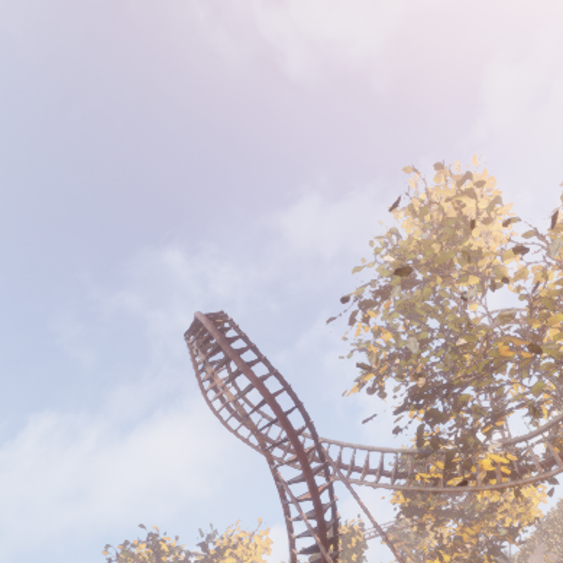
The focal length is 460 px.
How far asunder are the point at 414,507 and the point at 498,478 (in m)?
19.9

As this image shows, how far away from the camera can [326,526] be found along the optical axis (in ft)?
59.9

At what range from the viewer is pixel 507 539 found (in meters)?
32.0

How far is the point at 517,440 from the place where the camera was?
2225 centimetres

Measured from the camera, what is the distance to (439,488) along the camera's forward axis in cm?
2277

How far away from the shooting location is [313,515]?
58.1 feet

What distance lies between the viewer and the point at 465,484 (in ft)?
32.6

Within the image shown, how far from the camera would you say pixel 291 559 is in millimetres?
18514

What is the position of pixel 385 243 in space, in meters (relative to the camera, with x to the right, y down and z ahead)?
(5.57, -1.86, 25.90)

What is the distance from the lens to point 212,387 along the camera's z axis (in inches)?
1147

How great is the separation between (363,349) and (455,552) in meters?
20.1

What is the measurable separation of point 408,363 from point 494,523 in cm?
2182

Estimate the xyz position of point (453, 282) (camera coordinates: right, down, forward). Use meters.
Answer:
(8.98, 0.26, 25.09)

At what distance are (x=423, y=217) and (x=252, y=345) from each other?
10.7 metres

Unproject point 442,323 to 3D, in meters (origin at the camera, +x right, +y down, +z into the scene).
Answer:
(7.67, 2.18, 22.73)

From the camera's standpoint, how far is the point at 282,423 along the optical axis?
17261 millimetres

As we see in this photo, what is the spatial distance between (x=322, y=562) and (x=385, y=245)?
1601cm
